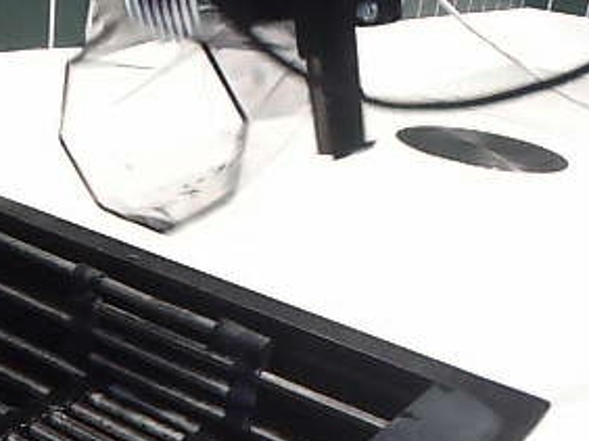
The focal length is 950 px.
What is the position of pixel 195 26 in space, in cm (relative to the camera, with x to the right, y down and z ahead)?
(-2.8, -5.5, 27.5)

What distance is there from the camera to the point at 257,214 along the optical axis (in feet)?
2.192

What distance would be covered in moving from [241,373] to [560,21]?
1562 millimetres

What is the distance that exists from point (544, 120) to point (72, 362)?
0.773 meters

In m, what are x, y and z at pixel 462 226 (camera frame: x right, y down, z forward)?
(0.123, 0.005, 0.712)

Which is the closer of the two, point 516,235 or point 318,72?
point 318,72

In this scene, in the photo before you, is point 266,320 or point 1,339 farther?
point 1,339

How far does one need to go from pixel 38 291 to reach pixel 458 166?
46.2cm

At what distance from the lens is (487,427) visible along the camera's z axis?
1.346ft

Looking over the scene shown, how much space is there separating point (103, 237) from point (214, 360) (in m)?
0.121

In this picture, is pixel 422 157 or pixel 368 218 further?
pixel 422 157

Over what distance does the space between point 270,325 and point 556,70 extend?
1068mm

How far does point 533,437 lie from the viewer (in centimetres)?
42.5

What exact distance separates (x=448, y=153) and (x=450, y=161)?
3.2cm

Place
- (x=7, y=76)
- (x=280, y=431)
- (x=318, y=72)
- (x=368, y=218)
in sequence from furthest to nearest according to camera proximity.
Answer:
1. (x=7, y=76)
2. (x=368, y=218)
3. (x=280, y=431)
4. (x=318, y=72)

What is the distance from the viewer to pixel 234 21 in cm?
29.6

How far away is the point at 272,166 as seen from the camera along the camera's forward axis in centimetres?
79.7

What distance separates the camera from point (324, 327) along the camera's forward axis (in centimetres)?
48.7

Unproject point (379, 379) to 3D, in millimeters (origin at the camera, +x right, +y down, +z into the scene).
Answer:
(41, 77, 458)

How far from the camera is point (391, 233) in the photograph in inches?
26.42

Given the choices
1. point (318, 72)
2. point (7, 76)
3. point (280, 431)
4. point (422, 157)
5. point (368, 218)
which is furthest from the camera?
point (422, 157)

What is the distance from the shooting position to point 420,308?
21.66 inches

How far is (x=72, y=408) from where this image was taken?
0.502 meters
